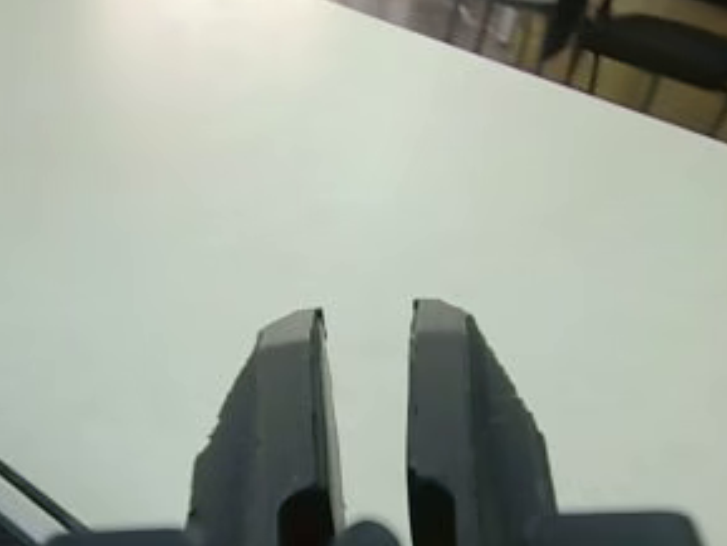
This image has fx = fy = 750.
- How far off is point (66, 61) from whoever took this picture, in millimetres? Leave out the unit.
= 528
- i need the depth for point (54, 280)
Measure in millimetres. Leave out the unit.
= 306
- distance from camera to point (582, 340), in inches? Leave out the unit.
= 12.9
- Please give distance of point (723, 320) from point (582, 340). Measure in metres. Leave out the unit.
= 0.086
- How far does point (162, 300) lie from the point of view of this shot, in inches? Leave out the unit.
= 12.0
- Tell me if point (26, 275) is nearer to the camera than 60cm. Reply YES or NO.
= YES
